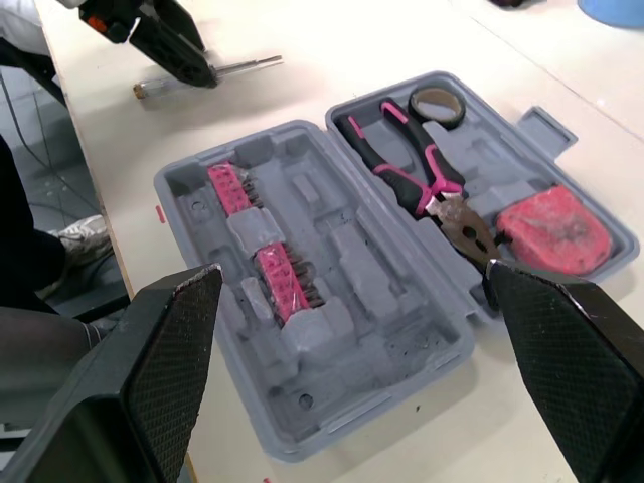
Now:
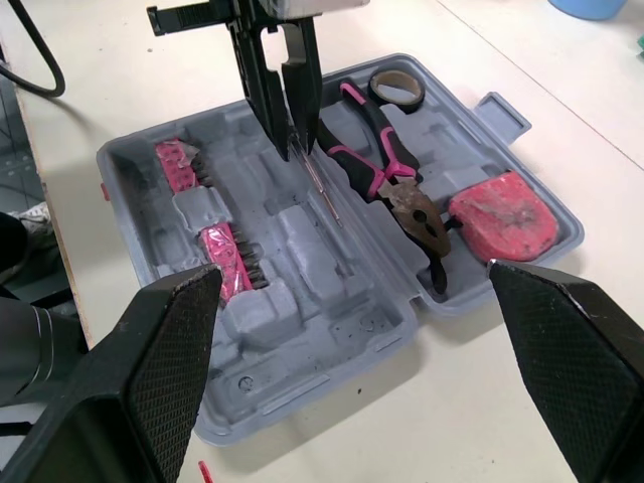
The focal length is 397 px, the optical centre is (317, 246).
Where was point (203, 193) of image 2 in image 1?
[256, 214]
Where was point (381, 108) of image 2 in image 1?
[423, 125]
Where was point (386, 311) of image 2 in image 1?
[441, 328]
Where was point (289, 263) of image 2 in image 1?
[342, 281]
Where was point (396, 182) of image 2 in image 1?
[444, 199]
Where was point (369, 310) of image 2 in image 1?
[423, 327]
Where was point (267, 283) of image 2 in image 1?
[323, 301]
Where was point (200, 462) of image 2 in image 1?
[265, 479]
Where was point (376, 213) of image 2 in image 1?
[426, 231]
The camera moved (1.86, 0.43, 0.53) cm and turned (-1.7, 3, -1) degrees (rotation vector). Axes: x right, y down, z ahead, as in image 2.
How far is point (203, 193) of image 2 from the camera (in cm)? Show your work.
Match in image 1: (256, 214)
Lens distortion: small
Without the rotation = (256, 214) rotated by (1.7, -3, 1) degrees = (235, 200)
Shift in x = 235 − 203 = 32 px
Pixels from centre = 235 − 317 = -82 px
Depth = (focal length × move right − pixels from centre × move ahead) / shift = (397 × 1.86 − (-82) × 0.53) / 32 = (738.42 − (-43.46)) / 32 = 781.88 / 32 = 24.4 cm
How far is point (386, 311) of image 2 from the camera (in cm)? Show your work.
Match in image 1: (441, 328)
Lens distortion: small
Without the rotation = (441, 328) rotated by (1.7, -3, 1) degrees = (417, 317)
Shift in x = 417 − 386 = 31 px
Pixels from centre = 417 − 317 = 100 px
Depth = (focal length × move right − pixels from centre × move ahead) / shift = (397 × 1.86 − 100 × 0.53) / 31 = (738.42 − 53) / 31 = 685.42 / 31 = 22.1 cm
